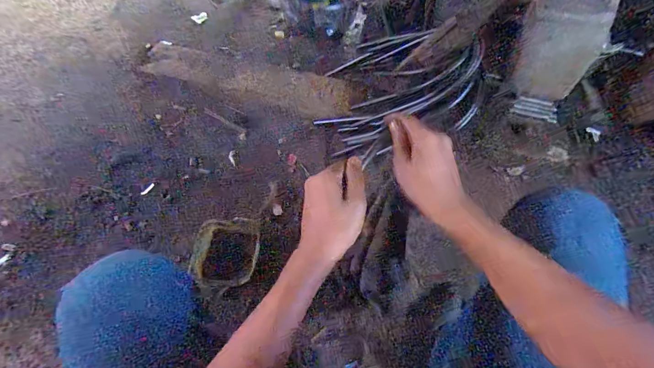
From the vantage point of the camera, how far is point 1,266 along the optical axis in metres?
0.779

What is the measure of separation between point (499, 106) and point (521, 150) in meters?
0.142

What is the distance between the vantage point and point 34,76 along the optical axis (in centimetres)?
102.2

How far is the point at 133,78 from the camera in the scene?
1009 mm

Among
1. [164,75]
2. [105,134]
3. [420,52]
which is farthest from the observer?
[164,75]

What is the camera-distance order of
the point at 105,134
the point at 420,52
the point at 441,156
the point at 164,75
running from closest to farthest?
the point at 441,156 < the point at 420,52 < the point at 105,134 < the point at 164,75

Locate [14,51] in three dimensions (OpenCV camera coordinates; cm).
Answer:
(-99.5, -42.1, 108.1)

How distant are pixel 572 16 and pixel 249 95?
2.879 ft

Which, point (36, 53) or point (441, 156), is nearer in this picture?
point (441, 156)

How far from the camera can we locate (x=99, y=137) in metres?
0.920

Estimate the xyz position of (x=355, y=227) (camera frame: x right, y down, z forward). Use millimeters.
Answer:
(30, 47, 361)

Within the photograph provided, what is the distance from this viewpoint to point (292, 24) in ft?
3.636

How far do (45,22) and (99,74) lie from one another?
0.348 m

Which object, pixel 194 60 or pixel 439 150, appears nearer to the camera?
pixel 439 150

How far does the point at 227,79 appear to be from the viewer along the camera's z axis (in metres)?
1.016

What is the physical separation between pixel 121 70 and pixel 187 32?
0.251 meters

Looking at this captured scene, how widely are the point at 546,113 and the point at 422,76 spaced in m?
0.399

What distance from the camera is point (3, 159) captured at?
0.892m

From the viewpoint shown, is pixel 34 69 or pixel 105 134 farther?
pixel 34 69

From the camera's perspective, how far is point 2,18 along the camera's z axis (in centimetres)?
115.5

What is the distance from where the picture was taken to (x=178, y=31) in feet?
3.712

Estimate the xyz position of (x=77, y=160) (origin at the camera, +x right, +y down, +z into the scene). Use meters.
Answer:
(-0.648, -0.060, 0.880)

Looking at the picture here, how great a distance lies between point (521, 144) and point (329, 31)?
2.198 feet
